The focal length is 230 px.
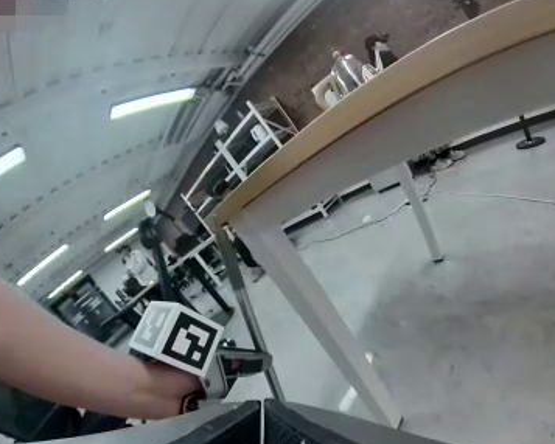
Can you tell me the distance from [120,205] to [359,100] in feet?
16.578

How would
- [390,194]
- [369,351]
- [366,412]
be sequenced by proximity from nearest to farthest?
[366,412] → [369,351] → [390,194]

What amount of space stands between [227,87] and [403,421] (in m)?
3.928

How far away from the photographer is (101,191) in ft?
11.832

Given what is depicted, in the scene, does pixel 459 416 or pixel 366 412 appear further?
pixel 366 412

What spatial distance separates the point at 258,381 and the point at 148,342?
0.998m

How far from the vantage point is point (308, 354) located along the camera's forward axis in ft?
3.106

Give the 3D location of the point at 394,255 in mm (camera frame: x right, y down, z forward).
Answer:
(682, 169, 1314)

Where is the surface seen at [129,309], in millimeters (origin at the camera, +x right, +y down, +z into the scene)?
(-717, 391, 955)

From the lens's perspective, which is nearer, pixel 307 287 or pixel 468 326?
pixel 307 287

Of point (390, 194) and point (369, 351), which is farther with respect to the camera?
point (390, 194)

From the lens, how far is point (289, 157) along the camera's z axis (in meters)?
0.226

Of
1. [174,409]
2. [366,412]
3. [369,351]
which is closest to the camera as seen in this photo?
[174,409]

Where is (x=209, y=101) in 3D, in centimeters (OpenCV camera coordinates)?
(-94.7, -178.6, 336.1)

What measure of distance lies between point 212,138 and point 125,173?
1.634 metres

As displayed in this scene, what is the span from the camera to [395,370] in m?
0.629

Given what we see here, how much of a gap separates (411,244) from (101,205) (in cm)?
495.7

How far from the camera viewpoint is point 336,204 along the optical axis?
356.7 centimetres

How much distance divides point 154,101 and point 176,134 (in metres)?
1.332

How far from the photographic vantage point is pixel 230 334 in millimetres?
1633

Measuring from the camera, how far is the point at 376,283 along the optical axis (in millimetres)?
1166

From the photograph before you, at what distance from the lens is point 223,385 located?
21.3 cm

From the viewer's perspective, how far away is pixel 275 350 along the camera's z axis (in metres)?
1.114
